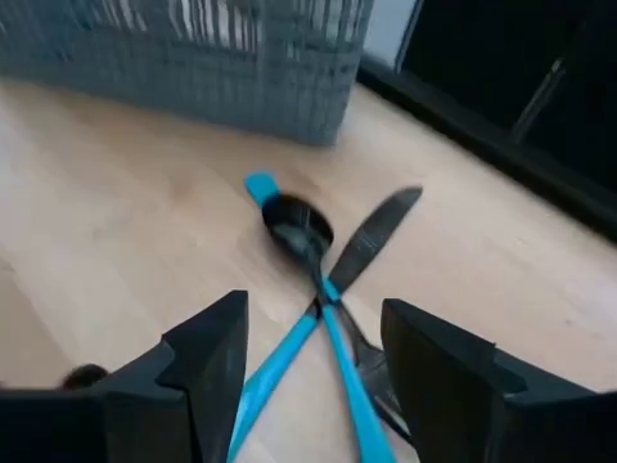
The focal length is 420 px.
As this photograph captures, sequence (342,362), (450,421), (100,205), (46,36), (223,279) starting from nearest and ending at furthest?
(450,421)
(342,362)
(223,279)
(100,205)
(46,36)

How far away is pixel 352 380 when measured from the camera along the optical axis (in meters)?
0.211

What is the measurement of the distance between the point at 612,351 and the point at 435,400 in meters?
0.227

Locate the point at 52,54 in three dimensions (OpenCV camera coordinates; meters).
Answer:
(-0.193, -0.133, 0.298)

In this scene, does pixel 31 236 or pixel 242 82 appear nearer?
pixel 31 236

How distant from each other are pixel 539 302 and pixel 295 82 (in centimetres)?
20.4

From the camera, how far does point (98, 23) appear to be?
0.884ft

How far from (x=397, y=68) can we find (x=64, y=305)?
310 millimetres

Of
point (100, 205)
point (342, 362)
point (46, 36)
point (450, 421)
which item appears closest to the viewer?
point (450, 421)

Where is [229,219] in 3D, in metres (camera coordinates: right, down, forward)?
(-0.052, -0.008, 0.269)

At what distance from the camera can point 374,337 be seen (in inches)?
9.14

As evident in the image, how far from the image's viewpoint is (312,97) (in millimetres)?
279

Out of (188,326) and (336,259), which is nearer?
(188,326)

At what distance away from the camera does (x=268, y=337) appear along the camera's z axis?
22.5cm

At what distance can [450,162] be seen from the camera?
0.323 metres

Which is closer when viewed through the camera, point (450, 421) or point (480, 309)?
point (450, 421)

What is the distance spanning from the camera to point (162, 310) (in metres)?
0.228

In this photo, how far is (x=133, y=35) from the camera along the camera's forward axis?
0.888 feet

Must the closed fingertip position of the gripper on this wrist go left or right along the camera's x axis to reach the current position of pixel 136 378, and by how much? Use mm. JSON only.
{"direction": "left", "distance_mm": 28}

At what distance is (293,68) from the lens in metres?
0.264

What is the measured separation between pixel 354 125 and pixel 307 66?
85 mm

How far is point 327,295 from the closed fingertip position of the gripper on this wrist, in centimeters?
13.0

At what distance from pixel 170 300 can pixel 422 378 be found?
0.593 feet

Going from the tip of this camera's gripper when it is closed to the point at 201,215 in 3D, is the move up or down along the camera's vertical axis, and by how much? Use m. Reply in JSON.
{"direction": "up", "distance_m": 0.030}

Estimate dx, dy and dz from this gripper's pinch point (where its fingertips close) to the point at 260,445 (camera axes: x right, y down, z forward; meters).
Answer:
(-0.026, 0.082, 0.085)

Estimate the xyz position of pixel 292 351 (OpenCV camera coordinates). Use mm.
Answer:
(-9, 63, 219)

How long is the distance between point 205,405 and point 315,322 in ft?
0.555
